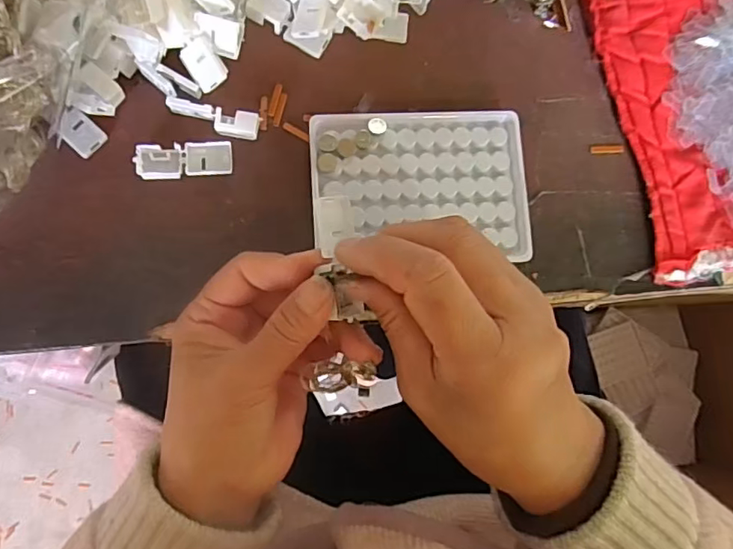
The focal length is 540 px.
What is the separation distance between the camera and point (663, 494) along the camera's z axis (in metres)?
0.26

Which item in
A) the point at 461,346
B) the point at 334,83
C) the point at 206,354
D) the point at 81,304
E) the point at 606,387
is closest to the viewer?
the point at 461,346

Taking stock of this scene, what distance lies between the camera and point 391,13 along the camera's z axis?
0.34 metres

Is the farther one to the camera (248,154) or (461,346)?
(248,154)

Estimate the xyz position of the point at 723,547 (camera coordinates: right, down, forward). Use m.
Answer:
(0.161, 0.123, 0.267)

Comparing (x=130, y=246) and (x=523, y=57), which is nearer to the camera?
(x=130, y=246)

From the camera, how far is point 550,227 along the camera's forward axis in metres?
0.35

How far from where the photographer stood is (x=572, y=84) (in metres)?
0.36

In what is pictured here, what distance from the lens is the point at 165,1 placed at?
0.938ft

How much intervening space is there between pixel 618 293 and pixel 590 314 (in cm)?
73.7

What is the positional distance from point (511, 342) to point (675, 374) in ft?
3.50

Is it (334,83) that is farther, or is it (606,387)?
(606,387)

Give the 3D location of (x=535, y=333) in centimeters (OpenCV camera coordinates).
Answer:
(5.9, 2.0, 19.8)

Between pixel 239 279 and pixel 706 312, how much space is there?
3.308ft

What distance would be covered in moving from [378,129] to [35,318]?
0.752ft

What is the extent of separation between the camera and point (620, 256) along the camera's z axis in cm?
35.6

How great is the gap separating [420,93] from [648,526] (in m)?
0.26

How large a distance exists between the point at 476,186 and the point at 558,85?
0.312 ft

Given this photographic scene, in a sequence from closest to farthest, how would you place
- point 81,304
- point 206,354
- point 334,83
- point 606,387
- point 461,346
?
point 461,346, point 206,354, point 81,304, point 334,83, point 606,387

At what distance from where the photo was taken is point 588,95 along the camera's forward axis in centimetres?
36.4

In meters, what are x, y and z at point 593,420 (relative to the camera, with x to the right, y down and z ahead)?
(0.099, 0.063, 0.250)

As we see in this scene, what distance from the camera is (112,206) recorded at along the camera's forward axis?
1.023 ft

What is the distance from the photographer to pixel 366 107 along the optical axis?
342 millimetres
